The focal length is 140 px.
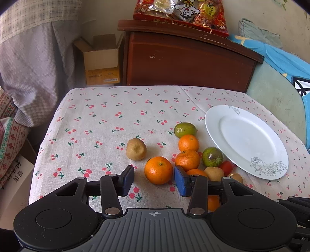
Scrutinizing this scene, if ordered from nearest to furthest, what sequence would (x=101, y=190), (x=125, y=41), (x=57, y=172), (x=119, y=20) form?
(x=101, y=190)
(x=57, y=172)
(x=119, y=20)
(x=125, y=41)

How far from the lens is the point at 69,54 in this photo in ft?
1.174

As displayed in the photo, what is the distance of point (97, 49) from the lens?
2.010 feet

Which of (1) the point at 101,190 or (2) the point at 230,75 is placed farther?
(2) the point at 230,75

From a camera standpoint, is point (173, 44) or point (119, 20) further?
point (173, 44)

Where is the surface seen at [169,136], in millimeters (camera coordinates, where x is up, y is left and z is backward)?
(-4, -22, -226)

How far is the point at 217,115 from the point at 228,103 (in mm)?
111

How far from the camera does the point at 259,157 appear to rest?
209 millimetres

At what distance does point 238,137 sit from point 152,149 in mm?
166

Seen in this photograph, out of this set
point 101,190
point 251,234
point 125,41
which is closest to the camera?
point 251,234

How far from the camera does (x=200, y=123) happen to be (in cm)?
26.1

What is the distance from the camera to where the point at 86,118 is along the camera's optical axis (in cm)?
23.3

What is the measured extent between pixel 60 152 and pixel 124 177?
0.125 m

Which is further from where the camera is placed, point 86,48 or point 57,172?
point 86,48

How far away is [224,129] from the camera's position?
0.254m

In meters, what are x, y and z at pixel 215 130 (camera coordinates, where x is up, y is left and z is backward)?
(0.007, -0.103, -0.236)

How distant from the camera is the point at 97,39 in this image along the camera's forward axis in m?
0.583

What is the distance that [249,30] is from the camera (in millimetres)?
473

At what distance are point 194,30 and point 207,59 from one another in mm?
102

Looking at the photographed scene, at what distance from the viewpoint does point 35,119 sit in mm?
302

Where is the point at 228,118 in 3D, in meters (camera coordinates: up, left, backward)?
(0.033, -0.156, -0.283)

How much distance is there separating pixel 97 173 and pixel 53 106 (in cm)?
33.0

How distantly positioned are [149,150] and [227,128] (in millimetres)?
163
